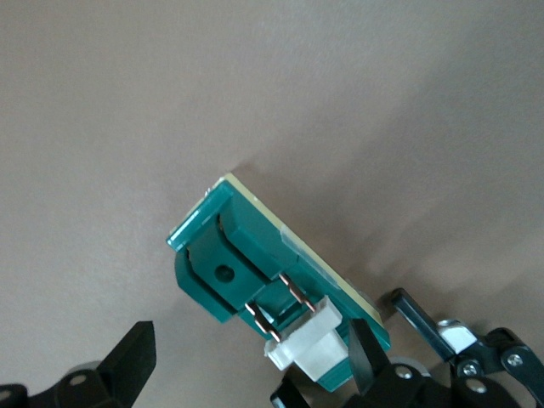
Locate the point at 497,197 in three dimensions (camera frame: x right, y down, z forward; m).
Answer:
(0.115, -0.004, 0.168)

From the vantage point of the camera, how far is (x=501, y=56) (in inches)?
5.98

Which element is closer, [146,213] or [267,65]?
[267,65]

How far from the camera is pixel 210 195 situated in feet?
0.519

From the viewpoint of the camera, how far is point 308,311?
0.151m

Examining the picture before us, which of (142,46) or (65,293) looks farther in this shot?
(65,293)

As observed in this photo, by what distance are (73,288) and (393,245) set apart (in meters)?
0.193

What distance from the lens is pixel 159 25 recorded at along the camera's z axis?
16.0 cm

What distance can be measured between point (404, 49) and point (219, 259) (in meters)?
0.129

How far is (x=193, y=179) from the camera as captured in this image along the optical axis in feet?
0.584

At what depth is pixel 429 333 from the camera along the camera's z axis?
0.163m

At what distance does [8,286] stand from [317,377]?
0.197 m

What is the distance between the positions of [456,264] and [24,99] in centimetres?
25.0

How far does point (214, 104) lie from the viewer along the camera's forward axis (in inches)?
6.58

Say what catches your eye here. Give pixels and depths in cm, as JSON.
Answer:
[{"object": "load switch", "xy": [229, 255], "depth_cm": 13.7}, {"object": "white lever", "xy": [314, 344], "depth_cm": 14.7}]

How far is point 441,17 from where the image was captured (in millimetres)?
150

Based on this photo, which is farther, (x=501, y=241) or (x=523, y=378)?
(x=501, y=241)

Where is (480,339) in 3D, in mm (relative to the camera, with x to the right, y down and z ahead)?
(100, 65, 158)
